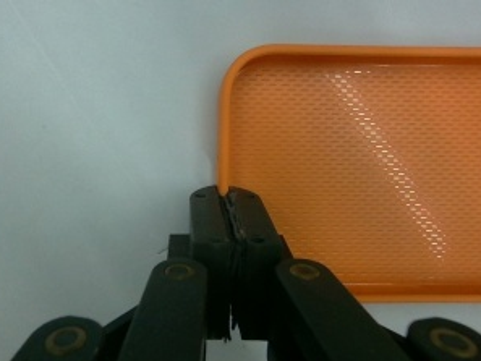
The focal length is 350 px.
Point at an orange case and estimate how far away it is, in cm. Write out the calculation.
Position in the image: (378, 136)
Edges: (376, 47), (376, 300)
Apparent span = 300 − 47 = 253 px
Physical span ≈ 7.7 cm
Depth = focal length × physical span / apparent span = 350 × 7.7 / 253 = 10.7 cm
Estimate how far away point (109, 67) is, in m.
0.105
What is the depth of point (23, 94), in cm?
10.5
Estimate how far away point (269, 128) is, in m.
0.108
